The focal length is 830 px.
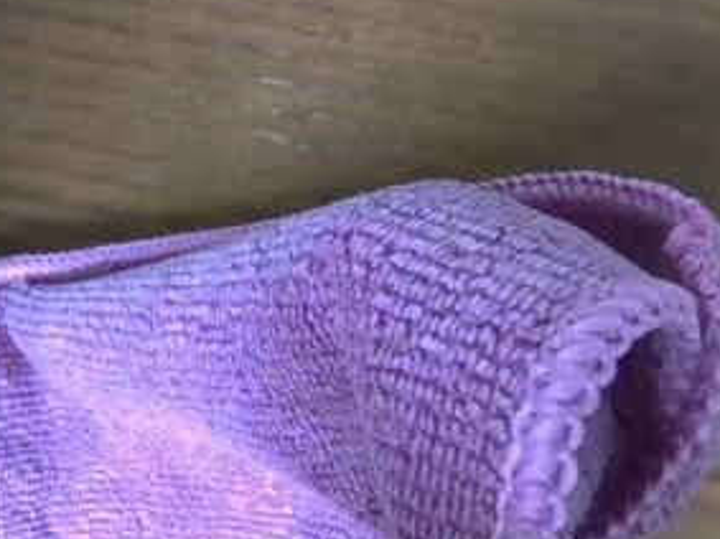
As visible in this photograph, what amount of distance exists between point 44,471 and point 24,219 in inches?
2.22

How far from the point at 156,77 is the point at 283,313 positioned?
8.4 centimetres

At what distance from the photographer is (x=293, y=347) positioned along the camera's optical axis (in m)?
0.131

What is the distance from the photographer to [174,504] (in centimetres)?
16.2

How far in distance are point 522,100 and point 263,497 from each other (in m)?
0.099

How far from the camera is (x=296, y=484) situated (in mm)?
146

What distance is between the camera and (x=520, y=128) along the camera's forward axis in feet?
0.590

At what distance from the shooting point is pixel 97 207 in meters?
0.190

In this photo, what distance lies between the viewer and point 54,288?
17.1cm

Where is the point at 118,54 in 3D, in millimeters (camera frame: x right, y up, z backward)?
(-51, 46, -194)

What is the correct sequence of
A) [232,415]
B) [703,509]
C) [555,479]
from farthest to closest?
[703,509]
[232,415]
[555,479]

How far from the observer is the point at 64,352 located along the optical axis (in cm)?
16.3

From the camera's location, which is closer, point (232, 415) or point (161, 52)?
point (232, 415)

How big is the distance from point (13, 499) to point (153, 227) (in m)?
0.061

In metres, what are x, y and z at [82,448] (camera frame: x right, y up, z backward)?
(-0.052, -0.035, -0.165)

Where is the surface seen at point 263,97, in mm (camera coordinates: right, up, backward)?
(-20, 37, -188)

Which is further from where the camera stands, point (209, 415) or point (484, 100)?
point (484, 100)

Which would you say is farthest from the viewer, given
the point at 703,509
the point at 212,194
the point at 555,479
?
the point at 212,194

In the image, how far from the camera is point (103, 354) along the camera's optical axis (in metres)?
0.157

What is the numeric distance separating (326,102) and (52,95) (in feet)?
0.196

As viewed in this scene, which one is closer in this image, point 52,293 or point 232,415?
point 232,415

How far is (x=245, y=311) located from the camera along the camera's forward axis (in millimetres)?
136
